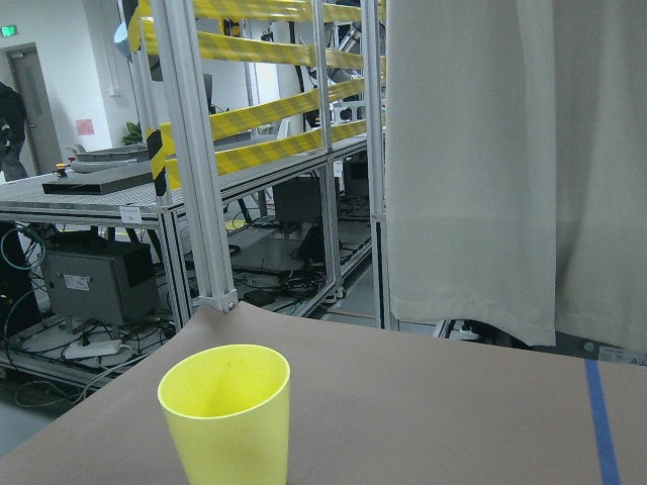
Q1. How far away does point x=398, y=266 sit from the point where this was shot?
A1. The camera is 1052 millimetres from point x=398, y=266.

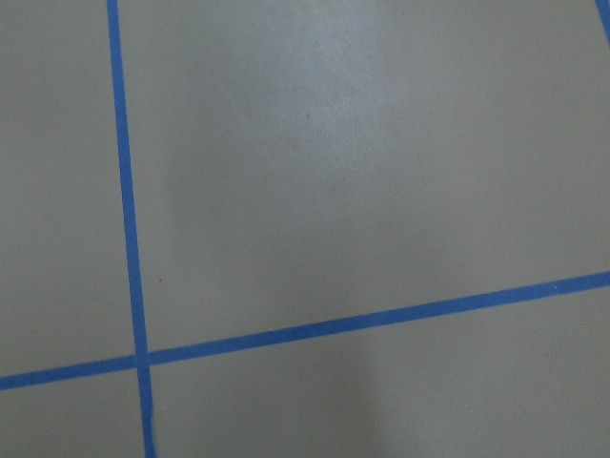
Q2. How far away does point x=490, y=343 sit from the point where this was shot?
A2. The camera is 317 millimetres from point x=490, y=343.

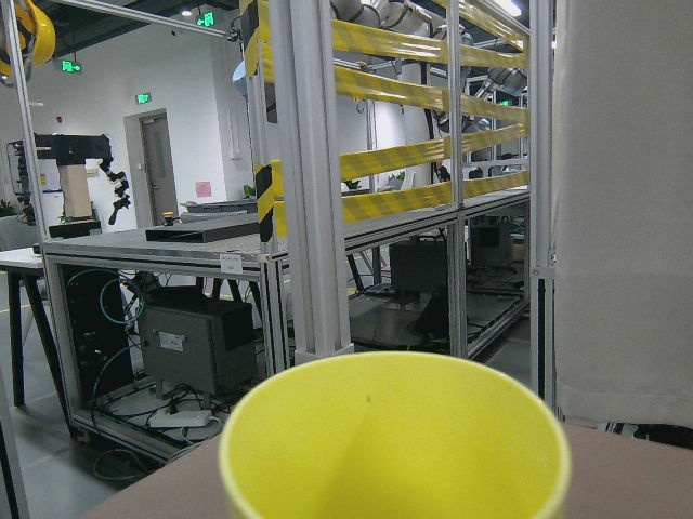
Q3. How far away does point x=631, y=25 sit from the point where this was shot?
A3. The camera is 739 millimetres from point x=631, y=25.

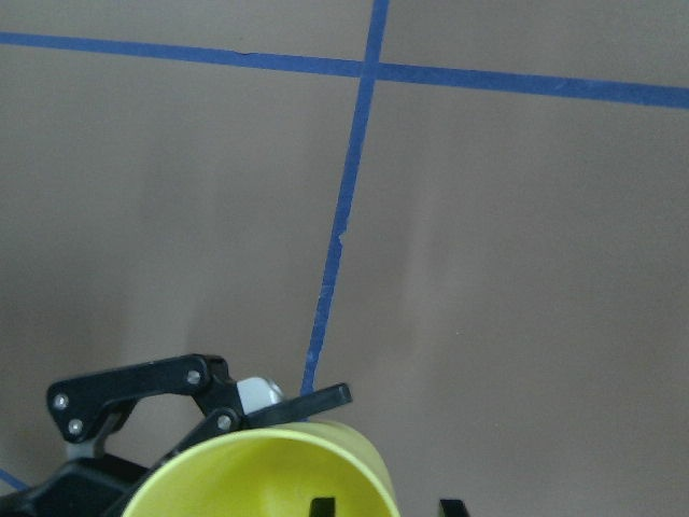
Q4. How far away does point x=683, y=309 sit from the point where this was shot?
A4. The camera is 247 millimetres from point x=683, y=309.

